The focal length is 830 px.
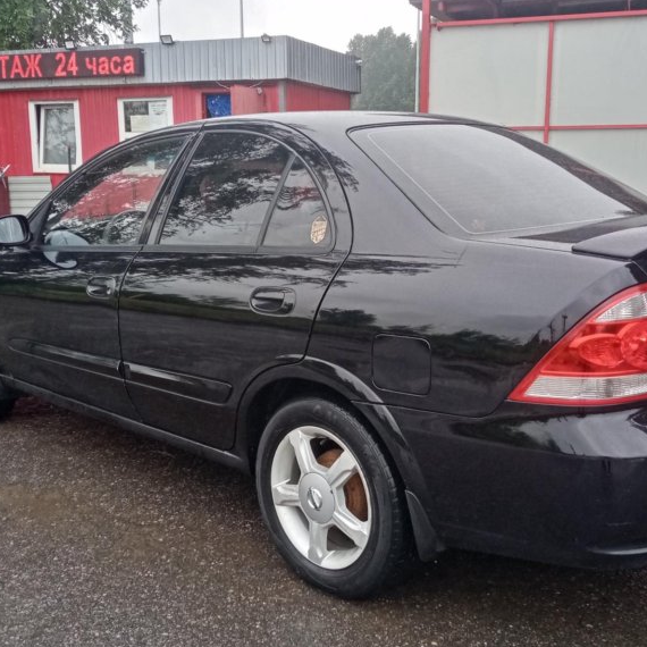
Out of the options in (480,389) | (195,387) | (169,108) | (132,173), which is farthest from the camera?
(169,108)

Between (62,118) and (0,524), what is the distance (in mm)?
13555

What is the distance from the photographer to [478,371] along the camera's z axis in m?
2.16

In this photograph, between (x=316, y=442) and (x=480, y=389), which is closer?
(x=480, y=389)

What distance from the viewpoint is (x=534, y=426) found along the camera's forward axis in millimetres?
2082

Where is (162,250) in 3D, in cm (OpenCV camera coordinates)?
(-62, -28, 321)

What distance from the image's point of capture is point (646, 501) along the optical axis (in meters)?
2.03

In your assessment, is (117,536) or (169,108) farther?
(169,108)

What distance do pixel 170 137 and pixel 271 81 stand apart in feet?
36.0

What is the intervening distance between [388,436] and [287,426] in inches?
17.7

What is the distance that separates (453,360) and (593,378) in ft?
1.20

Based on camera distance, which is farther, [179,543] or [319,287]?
[179,543]

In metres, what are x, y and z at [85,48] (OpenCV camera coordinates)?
(-4.22, -4.88, 14.76)

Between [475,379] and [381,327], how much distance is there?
1.09 ft

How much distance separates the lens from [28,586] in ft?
9.14

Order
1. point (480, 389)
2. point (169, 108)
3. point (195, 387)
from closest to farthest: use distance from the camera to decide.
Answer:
point (480, 389)
point (195, 387)
point (169, 108)

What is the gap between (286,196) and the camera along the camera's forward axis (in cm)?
287

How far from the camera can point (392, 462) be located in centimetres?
245

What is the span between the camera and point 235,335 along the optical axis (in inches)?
111

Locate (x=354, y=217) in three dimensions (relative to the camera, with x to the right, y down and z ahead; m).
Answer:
(0.10, -0.33, 2.60)

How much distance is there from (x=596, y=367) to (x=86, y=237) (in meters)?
2.46

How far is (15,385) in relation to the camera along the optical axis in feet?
13.6

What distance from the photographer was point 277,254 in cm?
278
